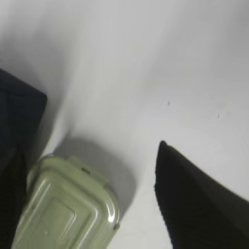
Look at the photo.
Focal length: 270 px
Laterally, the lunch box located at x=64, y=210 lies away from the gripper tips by 23 mm left.
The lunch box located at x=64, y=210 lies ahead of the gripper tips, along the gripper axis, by 95 mm.
